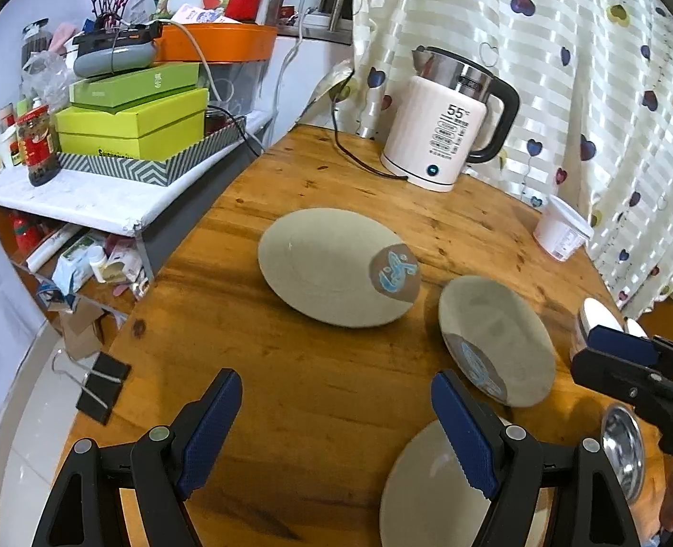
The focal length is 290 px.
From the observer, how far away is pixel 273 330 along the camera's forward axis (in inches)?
8.59

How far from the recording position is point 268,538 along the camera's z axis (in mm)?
113

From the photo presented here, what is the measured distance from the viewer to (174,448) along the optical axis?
60 mm

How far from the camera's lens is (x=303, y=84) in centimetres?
57.6

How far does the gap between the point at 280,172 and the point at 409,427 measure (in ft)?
1.163

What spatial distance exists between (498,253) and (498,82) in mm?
306

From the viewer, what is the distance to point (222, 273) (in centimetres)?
24.5

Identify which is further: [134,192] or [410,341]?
[134,192]

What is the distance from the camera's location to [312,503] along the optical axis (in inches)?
5.34

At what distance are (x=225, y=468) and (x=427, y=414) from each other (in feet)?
0.485

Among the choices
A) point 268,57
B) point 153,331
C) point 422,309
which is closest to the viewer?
point 153,331

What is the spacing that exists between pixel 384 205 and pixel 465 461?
35.1 centimetres

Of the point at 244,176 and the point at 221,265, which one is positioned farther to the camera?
the point at 244,176

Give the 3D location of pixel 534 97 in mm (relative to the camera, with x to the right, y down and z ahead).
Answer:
(459, -422, 473)

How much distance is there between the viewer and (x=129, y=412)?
143 mm

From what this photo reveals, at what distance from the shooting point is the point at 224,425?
3.40 inches

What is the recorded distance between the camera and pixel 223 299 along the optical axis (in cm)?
22.7

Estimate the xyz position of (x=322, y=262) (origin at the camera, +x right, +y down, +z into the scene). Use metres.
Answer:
(-0.013, -0.011, 0.269)

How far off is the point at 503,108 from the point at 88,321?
3.918 ft

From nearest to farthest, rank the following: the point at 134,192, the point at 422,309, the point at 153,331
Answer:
the point at 153,331 → the point at 422,309 → the point at 134,192

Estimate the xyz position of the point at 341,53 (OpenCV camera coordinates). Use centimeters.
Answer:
(1.1, -49.3, 51.5)

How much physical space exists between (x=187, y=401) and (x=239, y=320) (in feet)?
0.249

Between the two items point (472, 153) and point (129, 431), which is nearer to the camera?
point (129, 431)
